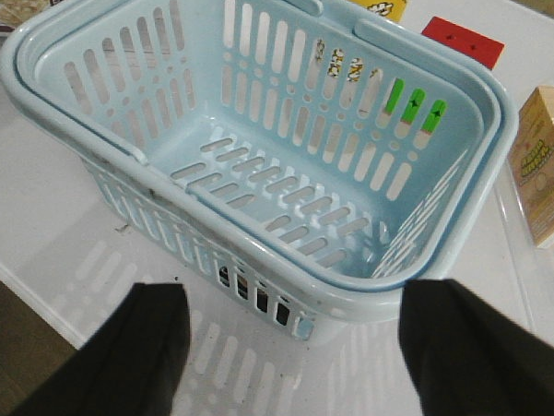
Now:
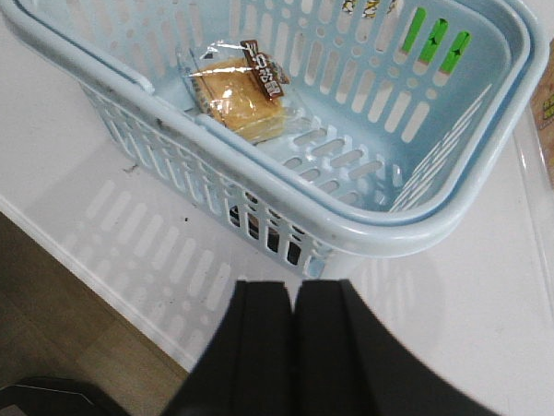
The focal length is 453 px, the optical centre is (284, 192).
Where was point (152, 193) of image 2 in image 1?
[143, 252]
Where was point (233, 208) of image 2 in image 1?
[223, 269]
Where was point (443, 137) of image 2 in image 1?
[425, 198]
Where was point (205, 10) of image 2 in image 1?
[197, 77]
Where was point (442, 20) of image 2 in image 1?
[419, 89]
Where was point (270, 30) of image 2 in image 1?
[259, 96]
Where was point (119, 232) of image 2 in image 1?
[109, 293]
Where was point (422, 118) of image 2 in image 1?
[405, 177]
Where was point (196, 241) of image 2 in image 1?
hidden
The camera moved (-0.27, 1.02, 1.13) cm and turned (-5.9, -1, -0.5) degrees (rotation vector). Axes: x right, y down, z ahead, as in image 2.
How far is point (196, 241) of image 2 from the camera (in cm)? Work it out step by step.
In image 1: hidden, so can't triangulate
Depth by eye ≈ 40.4 cm
